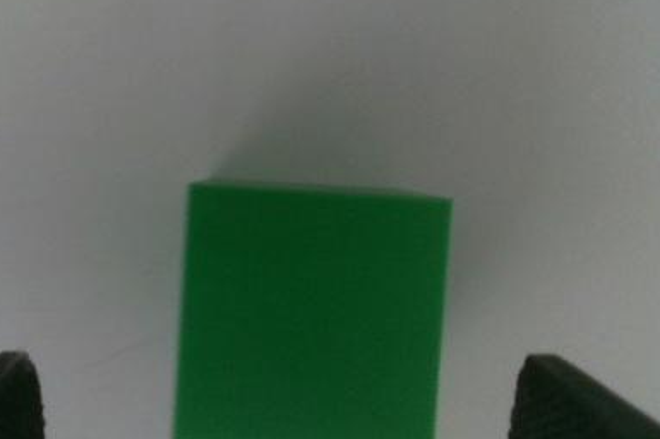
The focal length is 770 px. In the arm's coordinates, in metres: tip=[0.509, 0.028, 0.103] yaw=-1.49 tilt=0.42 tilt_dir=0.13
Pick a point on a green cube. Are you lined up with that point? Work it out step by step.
Green cube: pixel (309, 357)
Spot straight below the gripper: (268, 391)
Error right in the picture ≈ 0.008 m
Error up in the picture ≈ 0.006 m
Picture right, in the arm's axes = (cos(yaw), sin(yaw)) = (cos(-1.49), sin(-1.49)) = (0.081, -0.997)
Picture up, in the arm's axes = (-sin(yaw), cos(yaw)) = (0.997, 0.081)
Move = error right × picture right + error up × picture up = 0.008 × (0.081, -0.997) + 0.006 × (0.997, 0.081) = (0.007, -0.007) m
New position = tip + move = (0.509, 0.028) + (0.007, -0.007) = (0.516, 0.021) m
Length of the move = √(0.007² + (-0.007)²) = 0.010 m
Lined up (within 0.02 m)? 0.010 < 0.02, so yes
